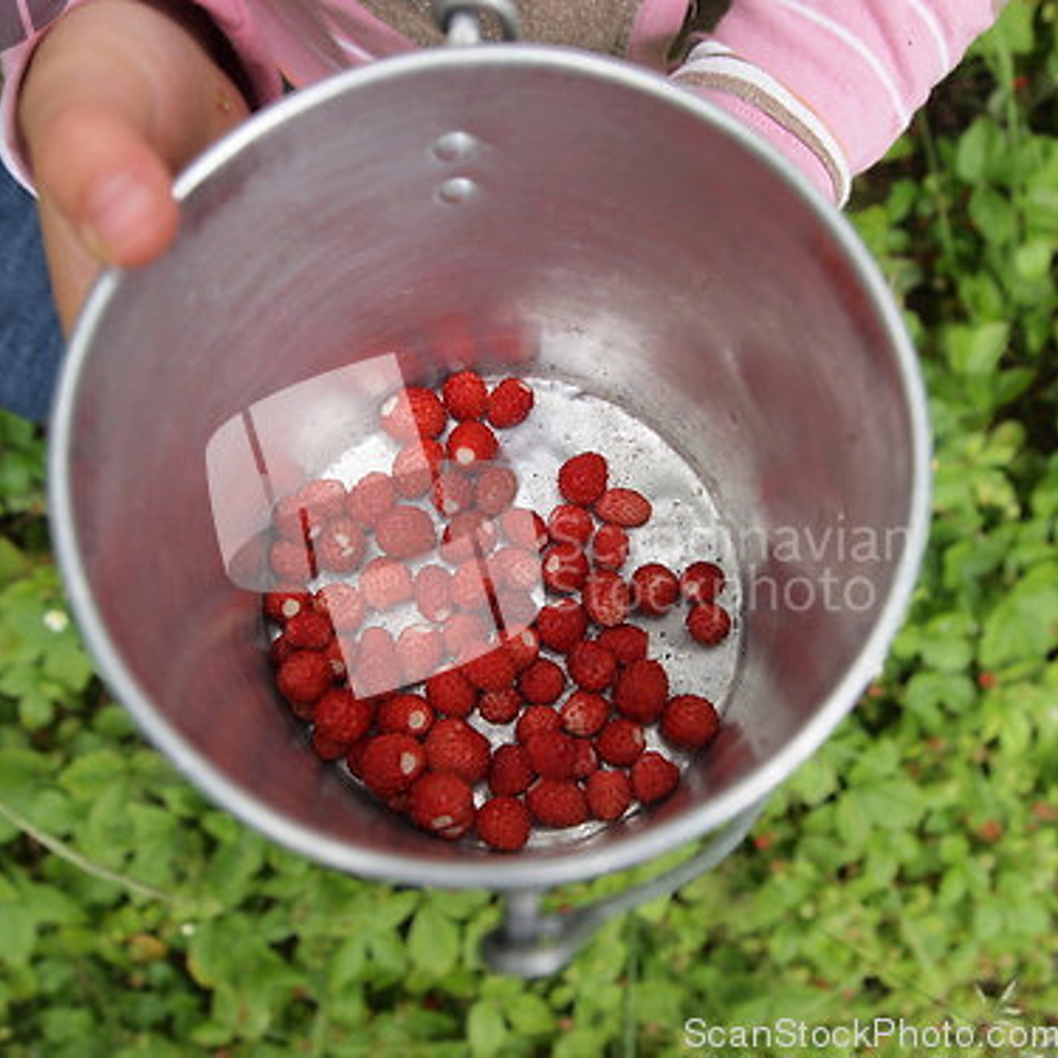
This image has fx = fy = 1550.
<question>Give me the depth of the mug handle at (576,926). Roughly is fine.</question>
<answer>Depth: 26 cm.</answer>
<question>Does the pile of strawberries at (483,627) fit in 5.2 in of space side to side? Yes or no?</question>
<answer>yes</answer>
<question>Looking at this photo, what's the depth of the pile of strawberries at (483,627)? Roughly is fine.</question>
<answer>Around 29 cm.</answer>
